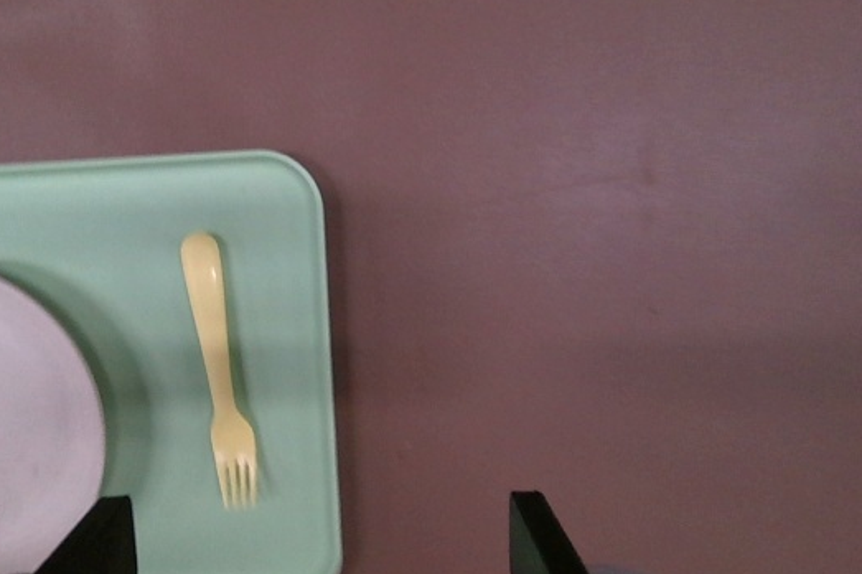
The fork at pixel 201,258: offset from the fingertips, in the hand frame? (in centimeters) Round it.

It's 8cm left, 4cm up and 20cm forward.

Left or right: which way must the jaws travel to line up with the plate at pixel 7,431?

From what I can see, left.

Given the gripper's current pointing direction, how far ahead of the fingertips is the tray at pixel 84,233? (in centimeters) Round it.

Something like 22cm.

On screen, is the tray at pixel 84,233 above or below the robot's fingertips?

The tray at pixel 84,233 appears above the robot's fingertips in the shot.

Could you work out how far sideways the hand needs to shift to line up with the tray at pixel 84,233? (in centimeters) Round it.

From here, 15cm left.

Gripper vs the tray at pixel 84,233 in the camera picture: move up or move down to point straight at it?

Nudge it up.

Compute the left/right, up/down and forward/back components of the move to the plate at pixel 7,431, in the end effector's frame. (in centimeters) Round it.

Move the gripper 20cm left, 6cm down and 22cm forward.

